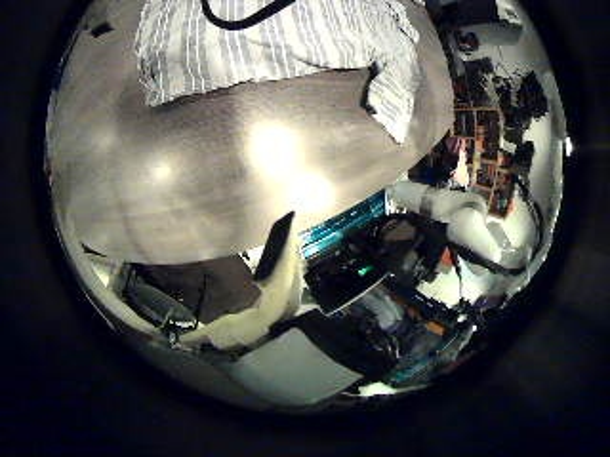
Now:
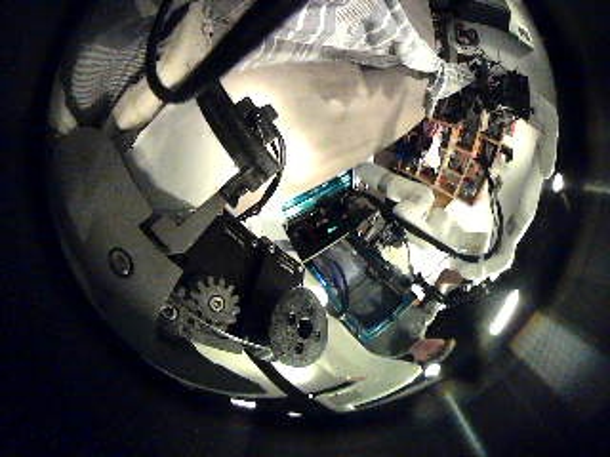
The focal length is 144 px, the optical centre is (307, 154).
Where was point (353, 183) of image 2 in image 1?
[387, 210]
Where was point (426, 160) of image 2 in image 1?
[455, 180]
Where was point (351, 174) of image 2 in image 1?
[384, 197]
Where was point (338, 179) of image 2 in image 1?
[368, 206]
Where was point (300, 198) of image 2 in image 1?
[320, 233]
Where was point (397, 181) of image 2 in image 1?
[442, 197]
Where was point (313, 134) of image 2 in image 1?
[336, 132]
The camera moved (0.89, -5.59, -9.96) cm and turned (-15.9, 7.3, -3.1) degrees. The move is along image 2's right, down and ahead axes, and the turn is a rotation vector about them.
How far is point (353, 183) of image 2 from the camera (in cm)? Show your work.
Match in image 1: (387, 210)
Lens distortion: too large to triangulate
Estimated depth ≈ 61.9 cm
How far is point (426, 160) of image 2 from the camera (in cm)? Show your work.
Match in image 1: (455, 180)
Lens distortion: too large to triangulate
Estimated depth ≈ 132.7 cm
